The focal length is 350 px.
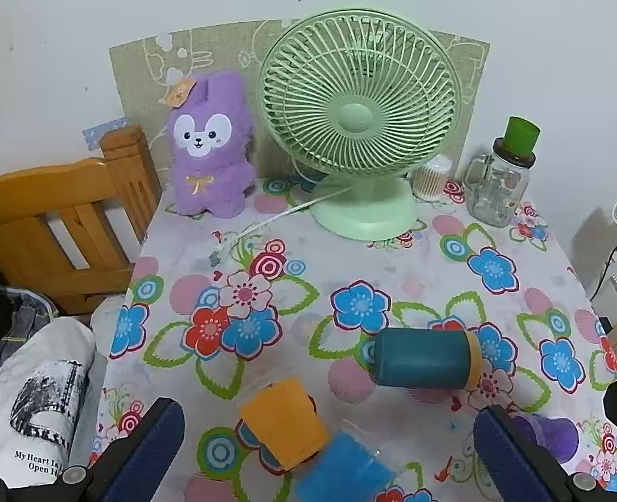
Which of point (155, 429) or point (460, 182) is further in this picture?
point (460, 182)

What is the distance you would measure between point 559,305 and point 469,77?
397 mm

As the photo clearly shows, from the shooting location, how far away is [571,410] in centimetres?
31.1

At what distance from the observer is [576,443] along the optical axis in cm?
24.1

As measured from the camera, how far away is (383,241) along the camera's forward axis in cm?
51.3

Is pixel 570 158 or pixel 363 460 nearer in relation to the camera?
pixel 363 460

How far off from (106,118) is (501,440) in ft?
2.168

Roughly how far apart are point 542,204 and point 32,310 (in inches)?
50.97

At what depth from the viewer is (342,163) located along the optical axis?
0.394 meters

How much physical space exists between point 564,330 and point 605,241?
66.3 cm

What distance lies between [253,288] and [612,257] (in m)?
0.804

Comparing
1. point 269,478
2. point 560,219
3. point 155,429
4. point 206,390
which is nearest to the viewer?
point 155,429

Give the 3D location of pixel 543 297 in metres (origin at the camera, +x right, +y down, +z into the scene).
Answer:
(0.352, 0.059, 0.437)

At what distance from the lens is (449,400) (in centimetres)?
33.8

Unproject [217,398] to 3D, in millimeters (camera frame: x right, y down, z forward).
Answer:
(-101, 156, 347)

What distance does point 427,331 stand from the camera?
345 mm

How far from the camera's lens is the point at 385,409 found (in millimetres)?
335

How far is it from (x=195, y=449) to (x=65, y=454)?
10.97 inches

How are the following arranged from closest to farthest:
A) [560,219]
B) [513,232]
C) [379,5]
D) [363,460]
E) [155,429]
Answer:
[155,429] < [363,460] < [379,5] < [513,232] < [560,219]

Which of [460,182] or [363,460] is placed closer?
[363,460]

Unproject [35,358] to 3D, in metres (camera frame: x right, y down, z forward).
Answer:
(-0.515, 0.175, 0.483)

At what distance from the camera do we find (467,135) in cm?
57.8

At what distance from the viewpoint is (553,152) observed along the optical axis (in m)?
0.588
